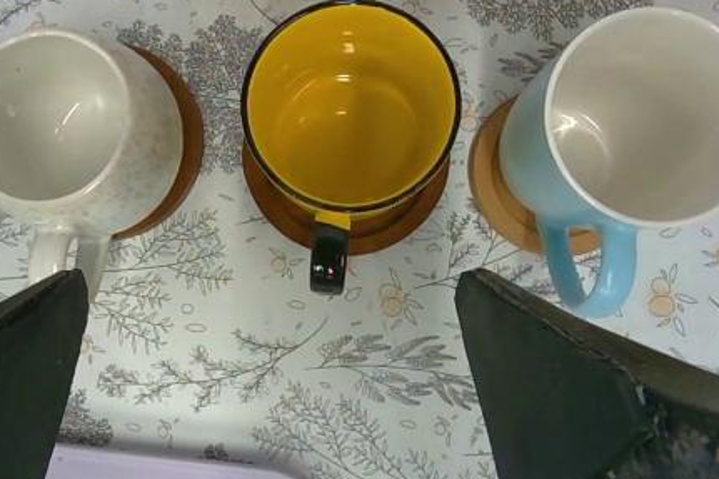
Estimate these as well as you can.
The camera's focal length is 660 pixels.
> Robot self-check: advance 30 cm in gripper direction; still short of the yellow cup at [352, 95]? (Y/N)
N
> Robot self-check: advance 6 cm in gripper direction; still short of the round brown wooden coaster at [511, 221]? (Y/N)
Y
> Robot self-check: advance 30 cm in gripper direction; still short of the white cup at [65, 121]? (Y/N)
N
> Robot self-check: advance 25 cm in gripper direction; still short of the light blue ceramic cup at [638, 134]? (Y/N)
N
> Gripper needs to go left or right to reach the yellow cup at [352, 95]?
right
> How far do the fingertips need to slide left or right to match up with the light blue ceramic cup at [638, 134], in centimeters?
17.3 cm to the right
